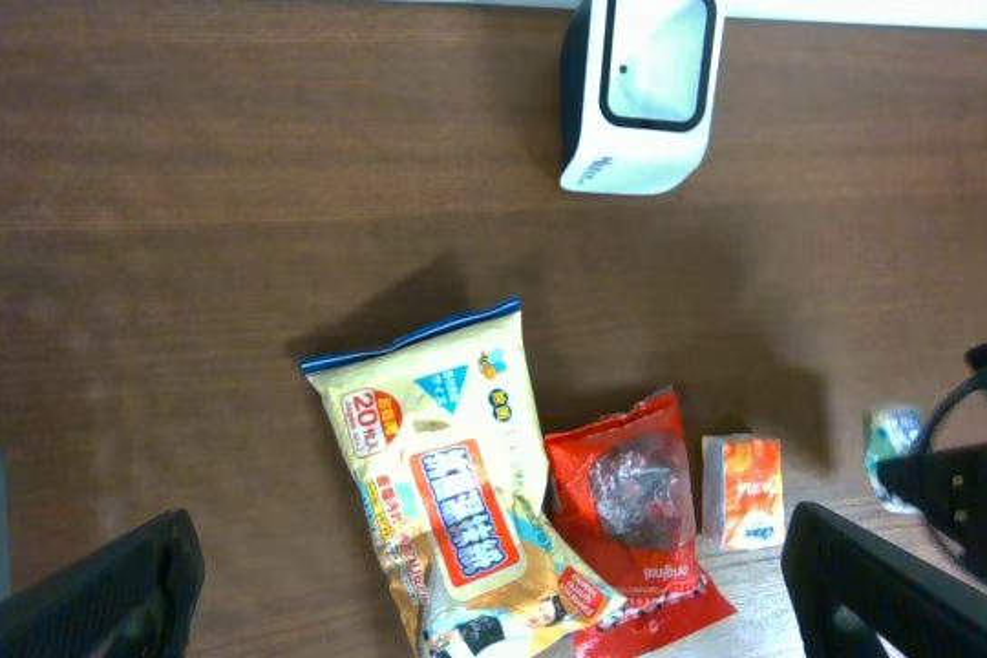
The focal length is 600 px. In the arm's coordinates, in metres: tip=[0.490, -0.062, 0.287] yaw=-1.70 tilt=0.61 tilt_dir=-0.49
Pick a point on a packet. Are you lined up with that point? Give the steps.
Packet: at (498, 591)
Going straight down, the gripper lands at: (386, 436)
Offset right in the picture ≈ 0.065 m
Offset up in the picture ≈ -0.086 m
Picture right, in the arm's axes = (cos(yaw), sin(yaw)) = (cos(-1.70), sin(-1.70)) = (-0.129, -0.992)
Picture up, in the arm's axes = (-sin(yaw), cos(yaw)) = (0.992, -0.129)
Move = offset right × picture right + offset up × picture up = 0.065 × (-0.129, -0.992) + (-0.086) × (0.992, -0.129) = (-0.094, -0.053) m
Target = tip + move = (0.490, -0.062) + (-0.094, -0.053) = (0.396, -0.115) m
Length of the move = √((-0.094)² + (-0.053)²) = 0.108 m
Lined up (within 0.02 m)? 0.108 ≥ 0.02, so no
